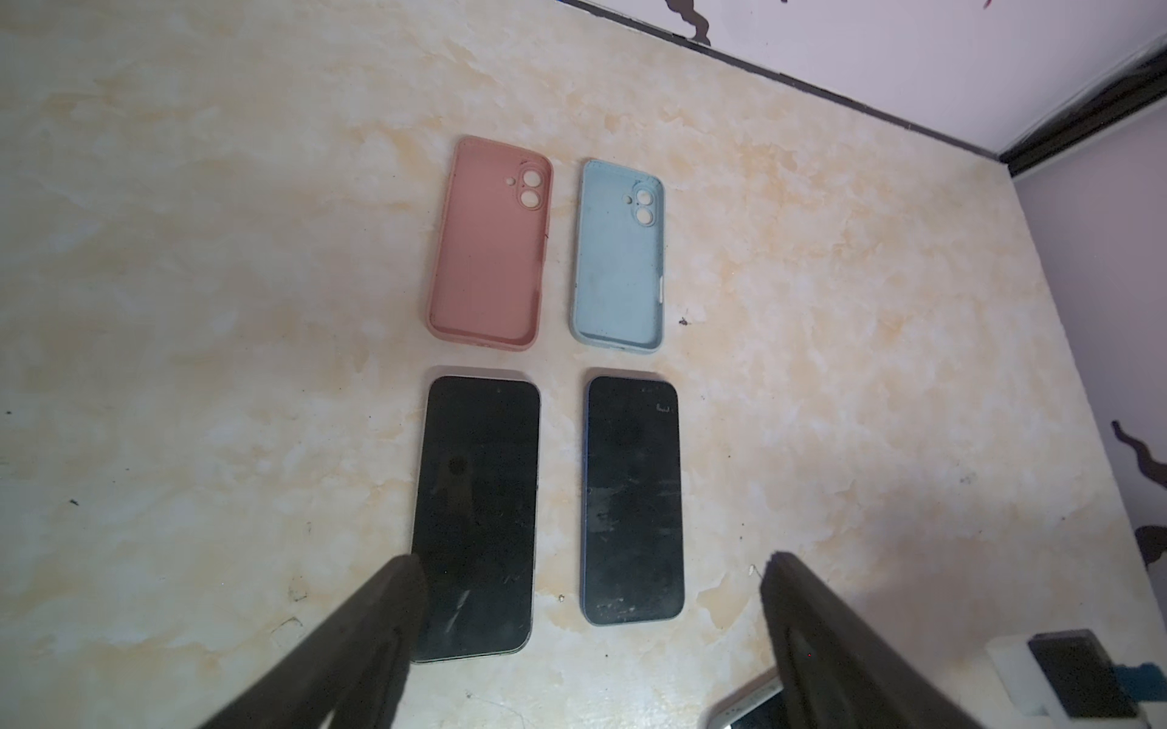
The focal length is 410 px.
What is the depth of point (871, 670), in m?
0.067
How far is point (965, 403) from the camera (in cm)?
42.5
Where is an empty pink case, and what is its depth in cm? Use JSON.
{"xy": [490, 243], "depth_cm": 29.5}
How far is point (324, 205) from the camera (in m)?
0.267
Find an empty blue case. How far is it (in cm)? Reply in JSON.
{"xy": [620, 253], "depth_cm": 33.3}
